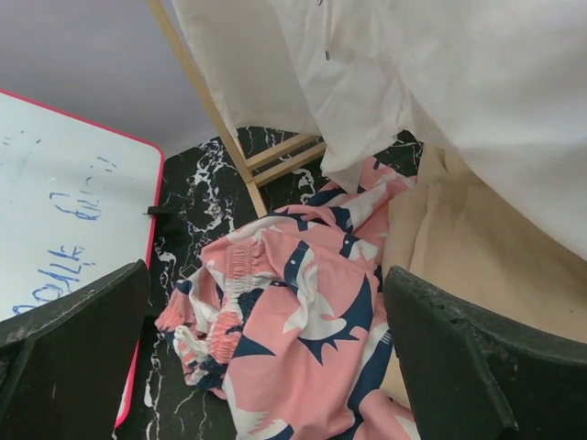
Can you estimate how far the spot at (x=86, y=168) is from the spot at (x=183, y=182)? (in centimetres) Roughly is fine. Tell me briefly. Between the spot at (x=183, y=182) and the spot at (x=86, y=168), the distance is 15 cm.
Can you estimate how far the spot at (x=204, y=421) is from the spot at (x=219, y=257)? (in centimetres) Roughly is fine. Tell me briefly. Between the spot at (x=219, y=257) and the spot at (x=204, y=421), the distance is 16 cm.
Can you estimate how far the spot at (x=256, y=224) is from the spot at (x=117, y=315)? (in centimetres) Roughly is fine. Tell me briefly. Between the spot at (x=117, y=315) and the spot at (x=256, y=224), the distance is 31 cm.
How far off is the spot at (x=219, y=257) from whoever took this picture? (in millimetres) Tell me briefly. Measured from the camera, the spot at (x=219, y=257) is 410 mm away.
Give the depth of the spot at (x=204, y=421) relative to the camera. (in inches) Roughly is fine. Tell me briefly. The range from the camera to the spot at (x=204, y=421) is 15 in.
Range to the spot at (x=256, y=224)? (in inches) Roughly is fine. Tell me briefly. From the lens, the spot at (x=256, y=224) is about 17 in away.
